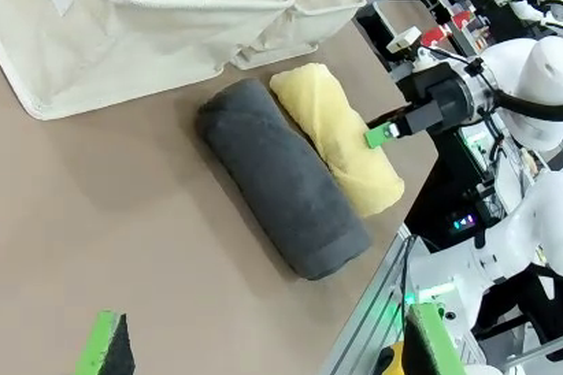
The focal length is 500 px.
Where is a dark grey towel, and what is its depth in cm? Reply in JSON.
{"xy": [296, 201], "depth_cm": 46.7}
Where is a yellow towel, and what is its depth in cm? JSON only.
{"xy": [308, 92], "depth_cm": 62.2}
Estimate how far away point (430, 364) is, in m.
0.115
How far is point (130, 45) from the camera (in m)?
0.366
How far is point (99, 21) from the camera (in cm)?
31.9
